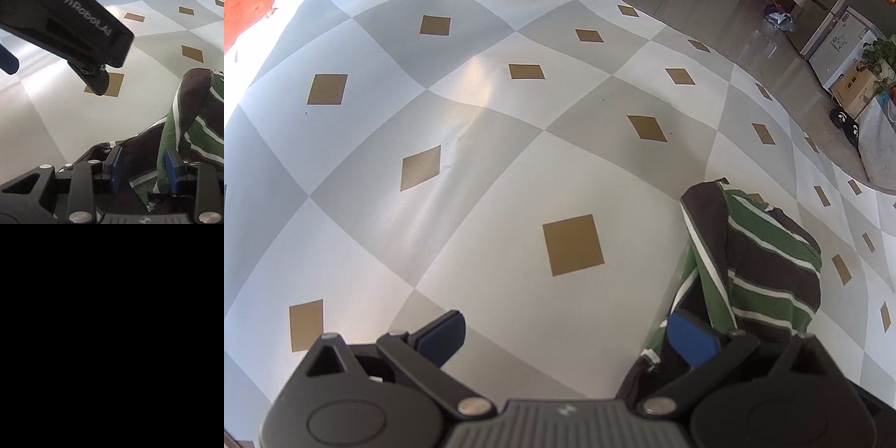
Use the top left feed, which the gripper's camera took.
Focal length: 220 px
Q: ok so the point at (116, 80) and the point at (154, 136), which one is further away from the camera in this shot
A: the point at (116, 80)
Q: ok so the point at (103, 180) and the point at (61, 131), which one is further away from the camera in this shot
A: the point at (61, 131)
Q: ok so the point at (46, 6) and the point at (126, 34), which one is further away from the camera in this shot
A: the point at (126, 34)
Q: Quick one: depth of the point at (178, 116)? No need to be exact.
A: 9 inches
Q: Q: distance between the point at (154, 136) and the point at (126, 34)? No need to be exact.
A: 6 inches
